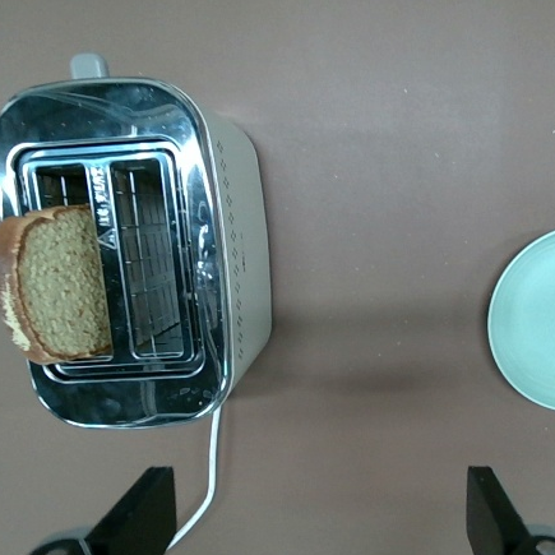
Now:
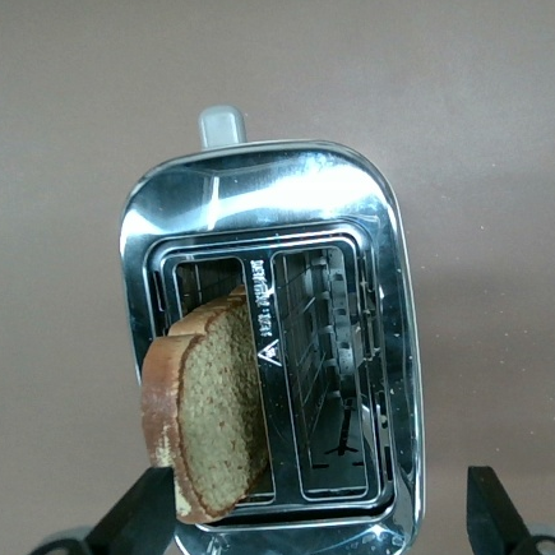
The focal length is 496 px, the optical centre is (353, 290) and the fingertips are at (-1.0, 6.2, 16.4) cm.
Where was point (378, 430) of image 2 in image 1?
[191, 306]
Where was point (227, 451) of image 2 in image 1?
[72, 314]
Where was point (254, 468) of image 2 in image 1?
[103, 339]
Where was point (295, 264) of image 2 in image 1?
[145, 183]
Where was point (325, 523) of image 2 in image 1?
[151, 377]
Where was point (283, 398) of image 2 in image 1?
[117, 276]
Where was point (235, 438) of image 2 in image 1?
[82, 308]
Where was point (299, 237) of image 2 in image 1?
[129, 151]
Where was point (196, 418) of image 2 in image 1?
[38, 277]
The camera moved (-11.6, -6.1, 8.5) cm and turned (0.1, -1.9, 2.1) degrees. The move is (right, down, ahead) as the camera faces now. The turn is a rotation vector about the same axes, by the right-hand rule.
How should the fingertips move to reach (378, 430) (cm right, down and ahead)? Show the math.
Same point in image 1: (191, 306)
Lens distortion: small
Corrected for the turn = (191, 306) rotated by (-0.1, 1.9, -2.1) degrees = (210, 312)
Disparity in x = 210 - 378 = -168 px
Pixels from centre = 210 - 353 = -143 px
Depth = (focal length * move right - pixels from centre * move ahead) / disparity = (496 * (-11.6) - (-143) * 8.5) / (-168) = (-5753.6 - (-1215.5)) / (-168) = -4538.1 / (-168) = 27.0 cm
Right of the camera = (x - centre x) * depth / focal length = (378 - 353) * 27.0 / 496 = 1.4 cm
Down from the camera = (y - centre y) * depth / focal length = (430 - 290) * 27.0 / 496 = 7.6 cm
From the fingertips = (right, down, depth) - fingertips = (1.4, 7.6, 27.0) - (-1.0, 6.2, 16.4) = (2.4, 1.4, 10.6) cm
Between the fingers? no
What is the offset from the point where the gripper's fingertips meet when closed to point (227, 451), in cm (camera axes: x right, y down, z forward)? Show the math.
Same point in image 1: (72, 314)
Lens distortion: small
Corrected for the turn = (72, 314) rotated by (-0.1, 1.9, -2.1) degrees = (94, 324)
Disparity in x = 94 - 227 = -133 px
Pixels from centre = 94 - 353 = -259 px
Depth = (focal length * move right - pixels from centre * move ahead) / disparity = (496 * (-11.6) - (-259) * 8.5) / (-133) = (-5753.6 - (-2201.5)) / (-133) = -3552.1 / (-133) = 26.7 cm
Right of the camera = (x - centre x) * depth / focal length = (227 - 353) * 26.7 / 496 = -6.8 cm
Down from the camera = (y - centre y) * depth / focal length = (451 - 290) * 26.7 / 496 = 8.7 cm
From the fingertips = (right, down, depth) - fingertips = (-6.8, 8.7, 26.7) - (-1.0, 6.2, 16.4) = (-5.8, 2.5, 10.3) cm
Between the fingers? no
